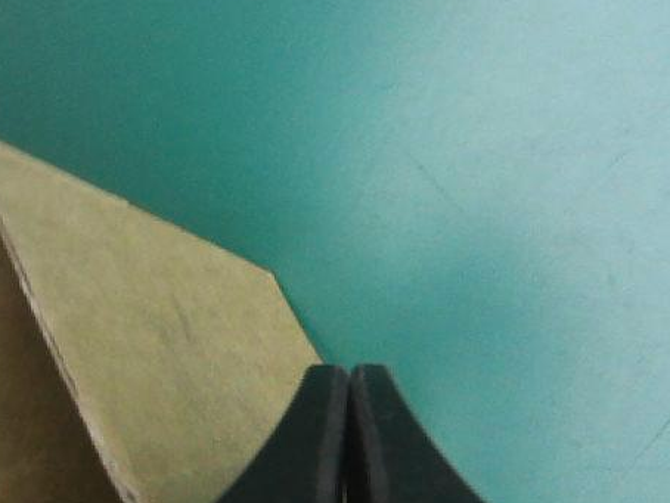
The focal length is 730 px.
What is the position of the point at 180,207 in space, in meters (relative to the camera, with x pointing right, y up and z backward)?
(-0.064, 0.018, -0.303)

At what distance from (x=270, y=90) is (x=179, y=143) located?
0.146 ft

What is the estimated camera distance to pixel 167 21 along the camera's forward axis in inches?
11.87

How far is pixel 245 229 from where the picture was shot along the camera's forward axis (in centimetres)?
29.8

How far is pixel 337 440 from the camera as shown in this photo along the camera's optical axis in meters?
0.094

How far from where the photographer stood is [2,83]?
0.317 metres

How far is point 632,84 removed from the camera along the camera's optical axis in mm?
268

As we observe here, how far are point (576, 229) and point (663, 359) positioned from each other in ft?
0.184

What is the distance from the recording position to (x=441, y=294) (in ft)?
0.931

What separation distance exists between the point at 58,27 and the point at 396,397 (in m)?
0.267

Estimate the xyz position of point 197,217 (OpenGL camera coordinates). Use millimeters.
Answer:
(-57, 14, -302)

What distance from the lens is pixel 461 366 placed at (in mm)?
283

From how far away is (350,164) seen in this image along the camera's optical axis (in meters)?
0.289

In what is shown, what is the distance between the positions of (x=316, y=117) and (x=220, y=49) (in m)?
0.050

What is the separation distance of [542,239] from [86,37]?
0.206 m

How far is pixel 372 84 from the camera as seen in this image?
286 millimetres

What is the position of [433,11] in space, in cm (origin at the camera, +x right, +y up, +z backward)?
(3.8, 9.4, -28.1)
